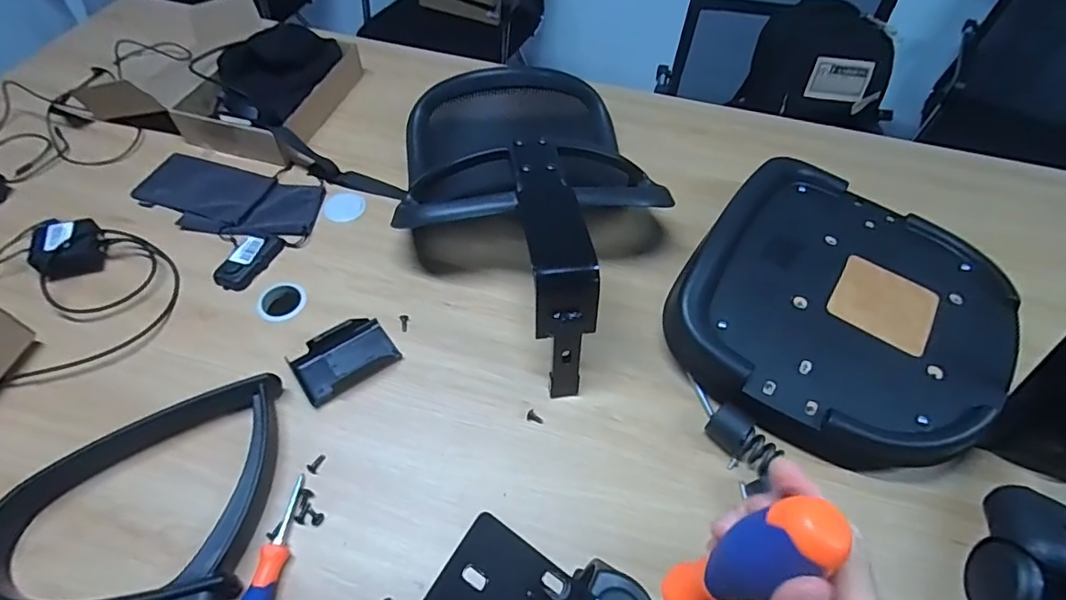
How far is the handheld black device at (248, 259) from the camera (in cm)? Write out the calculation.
Endpoints: (273, 235), (225, 289)
True size ≈ 11.0 cm
Size in pixels = √((273 - 225)² + (289 - 235)²) = 72 px
Focal length ≈ 530 px
Depth = focal length · true size / size in pixels = 530 · 11.0 / 72 = 81.0 cm
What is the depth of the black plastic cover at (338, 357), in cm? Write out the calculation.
Endpoints: (298, 382), (385, 331)
True size ≈ 13.5 cm
Size in pixels = √((385 - 298)² + (382 - 331)²) = 101 px
Depth = focal length · true size / size in pixels = 530 · 13.5 / 101 = 70.8 cm
